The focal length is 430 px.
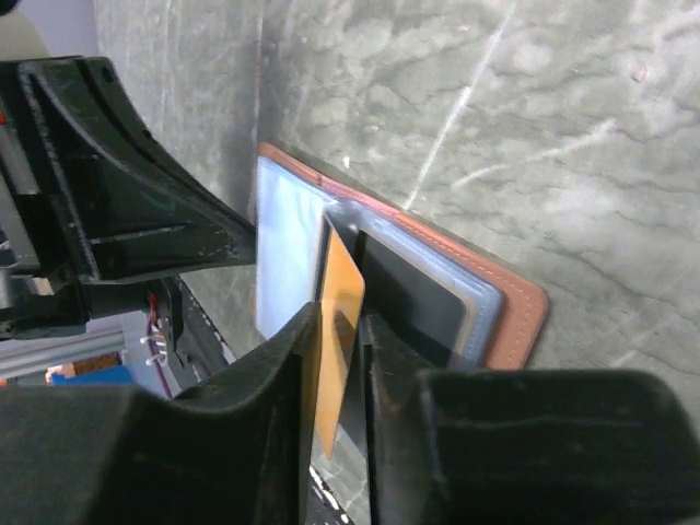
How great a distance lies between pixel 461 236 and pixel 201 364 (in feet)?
1.02

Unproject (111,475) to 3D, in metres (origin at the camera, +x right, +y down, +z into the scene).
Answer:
(-0.020, 0.018, 0.035)

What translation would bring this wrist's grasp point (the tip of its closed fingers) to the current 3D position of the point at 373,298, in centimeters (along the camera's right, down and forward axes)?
(0.8, -0.3, 0.3)

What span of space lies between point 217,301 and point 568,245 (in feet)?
0.89

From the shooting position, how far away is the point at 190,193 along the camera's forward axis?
20.6cm

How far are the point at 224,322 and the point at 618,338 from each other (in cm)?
26.9

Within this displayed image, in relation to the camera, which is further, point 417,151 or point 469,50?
point 417,151

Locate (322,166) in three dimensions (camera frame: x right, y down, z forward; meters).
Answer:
(-0.015, -0.039, 0.182)

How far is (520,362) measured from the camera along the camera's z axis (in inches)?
4.55

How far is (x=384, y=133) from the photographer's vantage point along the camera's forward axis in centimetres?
14.9

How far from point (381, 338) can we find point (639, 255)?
6.0 cm

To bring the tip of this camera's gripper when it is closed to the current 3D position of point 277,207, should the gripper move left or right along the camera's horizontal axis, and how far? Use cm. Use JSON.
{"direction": "left", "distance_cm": 3.3}

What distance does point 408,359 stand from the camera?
3.66 inches

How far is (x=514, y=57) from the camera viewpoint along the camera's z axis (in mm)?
107

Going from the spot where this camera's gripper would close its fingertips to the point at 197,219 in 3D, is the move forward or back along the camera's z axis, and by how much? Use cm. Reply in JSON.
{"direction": "forward", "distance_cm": 5.9}

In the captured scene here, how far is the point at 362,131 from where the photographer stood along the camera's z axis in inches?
6.23

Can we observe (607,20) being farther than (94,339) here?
No

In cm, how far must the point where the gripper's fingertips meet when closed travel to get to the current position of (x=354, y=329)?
0.8

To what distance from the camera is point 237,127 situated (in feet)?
0.81

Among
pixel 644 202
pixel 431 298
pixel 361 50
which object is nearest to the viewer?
pixel 644 202

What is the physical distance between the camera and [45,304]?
37.6cm

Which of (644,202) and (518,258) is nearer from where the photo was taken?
(644,202)

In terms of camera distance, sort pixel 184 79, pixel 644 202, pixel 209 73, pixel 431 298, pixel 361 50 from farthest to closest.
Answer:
pixel 184 79, pixel 209 73, pixel 361 50, pixel 431 298, pixel 644 202

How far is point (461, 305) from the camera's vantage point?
4.85 inches

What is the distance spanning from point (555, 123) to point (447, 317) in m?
0.06

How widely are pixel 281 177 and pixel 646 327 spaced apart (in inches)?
5.63

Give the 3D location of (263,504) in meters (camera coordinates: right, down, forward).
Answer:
(-0.016, 0.042, 0.074)
